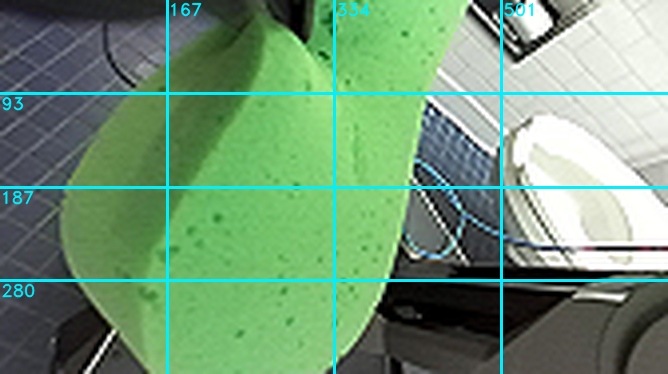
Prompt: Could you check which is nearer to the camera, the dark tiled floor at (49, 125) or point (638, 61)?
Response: dark tiled floor at (49, 125)

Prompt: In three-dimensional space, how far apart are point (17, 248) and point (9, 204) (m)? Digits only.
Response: 0.073

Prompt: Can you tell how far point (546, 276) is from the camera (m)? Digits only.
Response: 0.306

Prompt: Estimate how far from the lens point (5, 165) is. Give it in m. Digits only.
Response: 0.565

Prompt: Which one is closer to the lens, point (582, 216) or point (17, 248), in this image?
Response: point (17, 248)

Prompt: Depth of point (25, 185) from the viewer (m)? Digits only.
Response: 0.568

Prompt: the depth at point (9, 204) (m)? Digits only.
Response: 0.549

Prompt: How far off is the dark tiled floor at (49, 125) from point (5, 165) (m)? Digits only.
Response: 0.094

